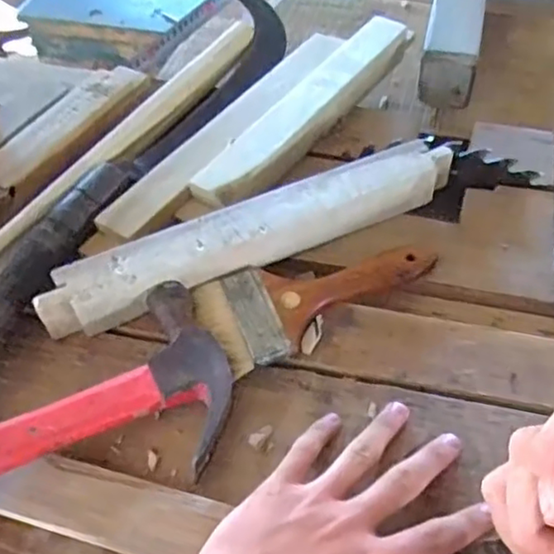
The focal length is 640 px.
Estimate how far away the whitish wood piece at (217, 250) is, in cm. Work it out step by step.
Edge pixels: (39, 315), (451, 160)
Actual span: about 31.6 cm
Span in the image = sqrt((451 - 39)^2 + (315 - 160)^2) = 440 px
Distance = focal length * actual span / span in the image = 640 * 31.6 / 440 = 46.0 cm
